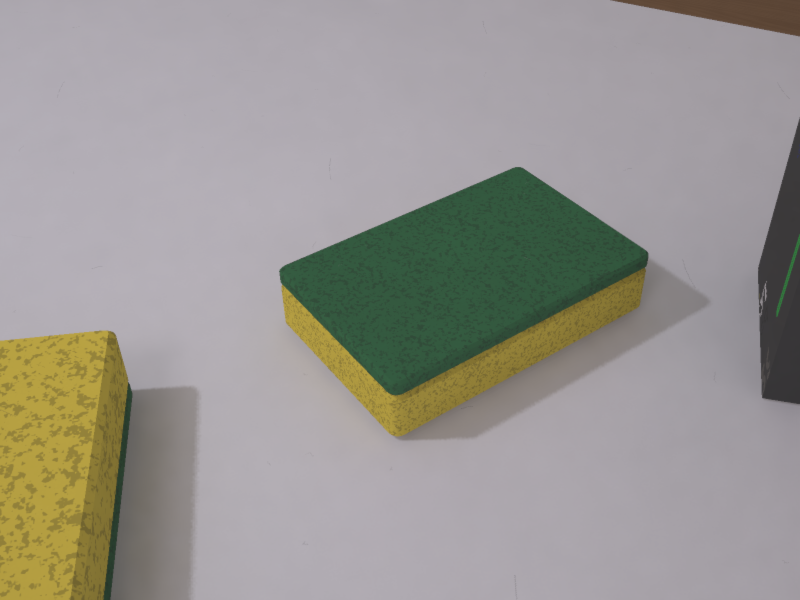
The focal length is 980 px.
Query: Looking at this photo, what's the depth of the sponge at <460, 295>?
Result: ~32.5 cm
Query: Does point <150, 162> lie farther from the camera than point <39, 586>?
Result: Yes
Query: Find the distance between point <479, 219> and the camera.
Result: ~35.7 cm
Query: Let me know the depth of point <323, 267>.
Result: ~33.7 cm
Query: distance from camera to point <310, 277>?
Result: ~33.3 cm
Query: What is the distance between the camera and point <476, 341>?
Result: ~30.7 cm
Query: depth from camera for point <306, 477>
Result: ~30.0 cm
